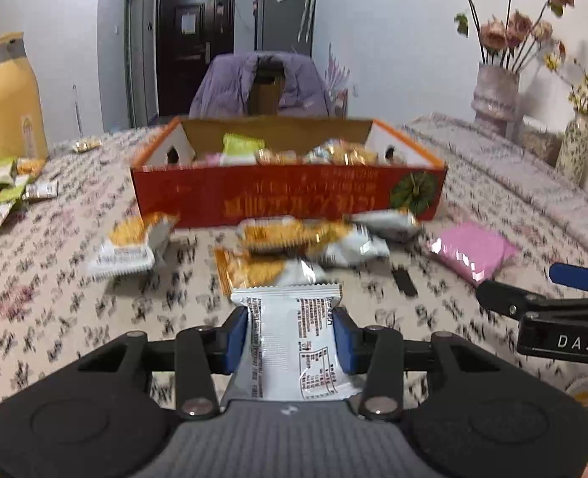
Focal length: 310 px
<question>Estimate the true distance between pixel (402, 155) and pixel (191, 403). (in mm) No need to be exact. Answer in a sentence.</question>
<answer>It comes to 410 mm.</answer>
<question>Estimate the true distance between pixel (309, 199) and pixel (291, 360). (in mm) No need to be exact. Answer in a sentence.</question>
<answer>It comes to 204 mm.</answer>
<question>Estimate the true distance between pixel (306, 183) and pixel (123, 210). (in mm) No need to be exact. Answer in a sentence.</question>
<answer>It comes to 220 mm.</answer>
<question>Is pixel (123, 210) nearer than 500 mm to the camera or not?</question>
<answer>Yes.</answer>
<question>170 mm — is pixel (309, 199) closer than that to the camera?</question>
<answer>No.</answer>
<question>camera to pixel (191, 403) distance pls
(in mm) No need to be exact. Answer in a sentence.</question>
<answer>The depth is 59 mm.</answer>
